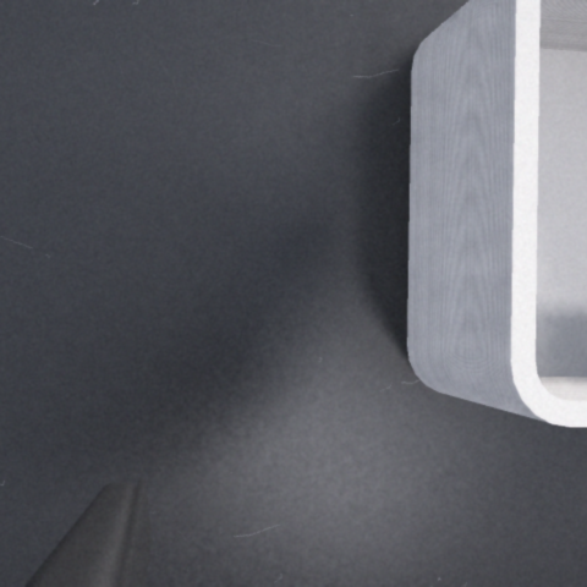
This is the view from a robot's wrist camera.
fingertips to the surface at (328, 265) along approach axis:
148 millimetres
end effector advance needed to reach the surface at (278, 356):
132 millimetres
